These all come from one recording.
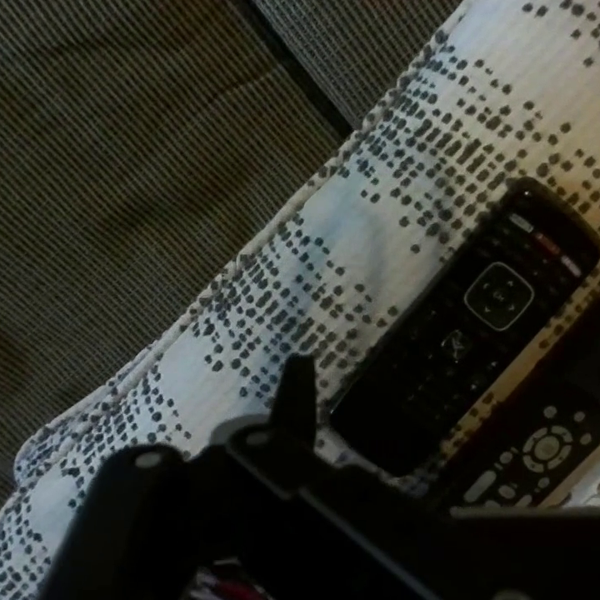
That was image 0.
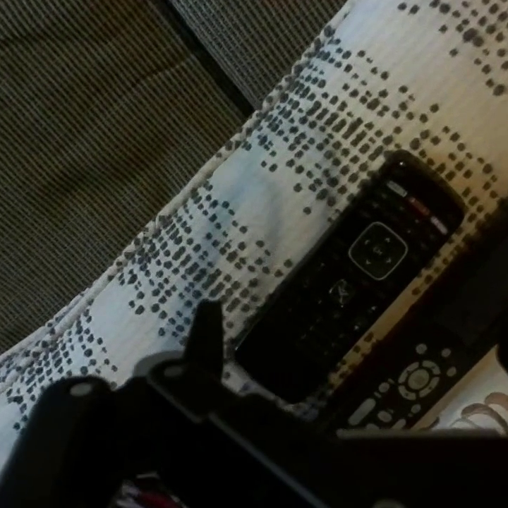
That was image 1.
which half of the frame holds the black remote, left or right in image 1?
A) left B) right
B
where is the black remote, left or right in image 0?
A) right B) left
A
